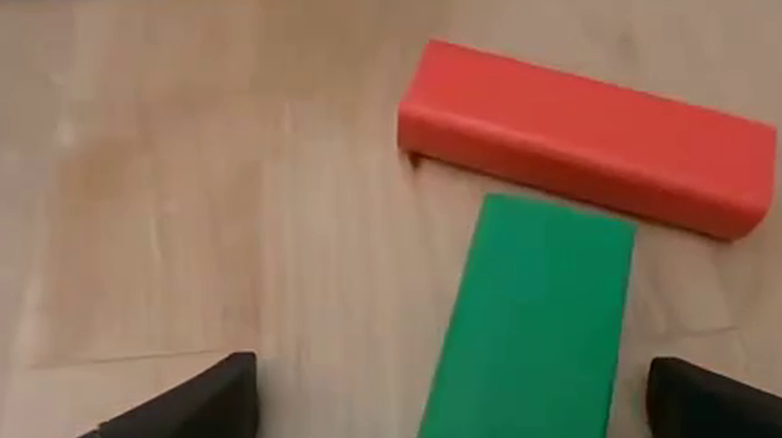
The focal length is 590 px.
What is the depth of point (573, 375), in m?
0.09
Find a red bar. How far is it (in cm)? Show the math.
Position in the image: (591, 137)
Endpoints: (407, 92), (773, 190)
Size in the image = √((773 - 407)² + (190 - 92)²) = 379 px
Actual size ≈ 7.1 cm
Depth = focal length × actual size / size in the image = 590 × 7.1 / 379 = 11.1 cm
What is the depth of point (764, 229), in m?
0.12
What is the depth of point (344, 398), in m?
0.10
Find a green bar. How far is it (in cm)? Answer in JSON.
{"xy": [526, 373], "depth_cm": 9.3}
